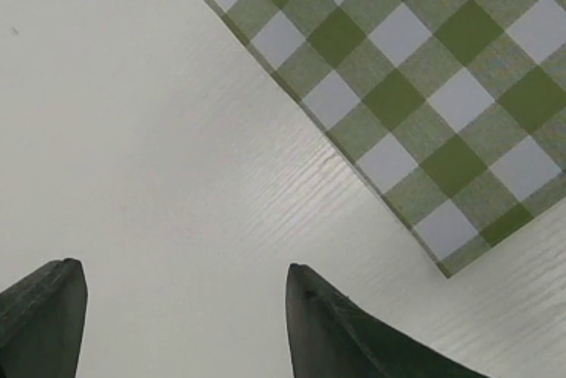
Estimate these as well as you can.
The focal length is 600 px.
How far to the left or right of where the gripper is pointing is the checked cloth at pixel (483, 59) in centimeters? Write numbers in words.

Right by fifteen centimetres

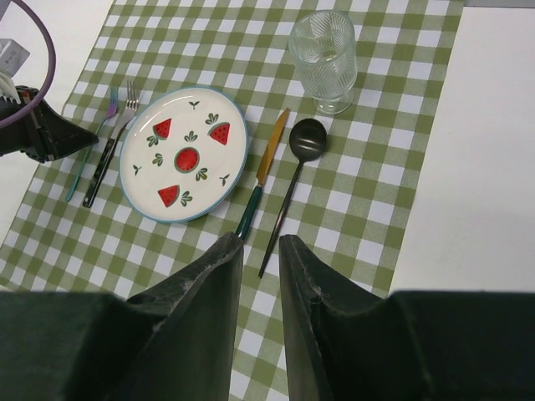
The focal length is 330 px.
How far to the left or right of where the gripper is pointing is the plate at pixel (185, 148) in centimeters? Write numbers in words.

Left by twelve centimetres

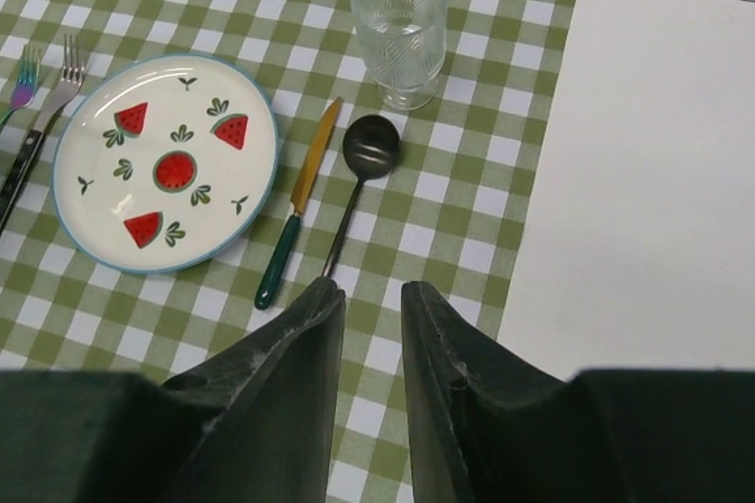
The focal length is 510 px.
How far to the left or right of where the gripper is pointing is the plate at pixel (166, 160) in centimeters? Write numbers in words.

Left by nineteen centimetres

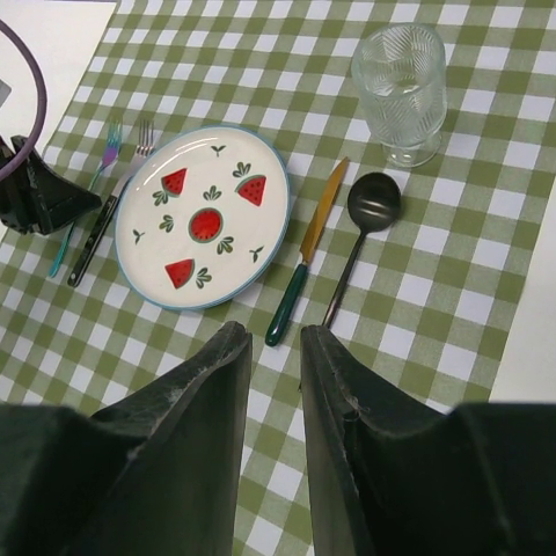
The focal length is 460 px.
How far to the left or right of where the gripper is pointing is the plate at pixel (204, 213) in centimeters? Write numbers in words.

Left by eight centimetres

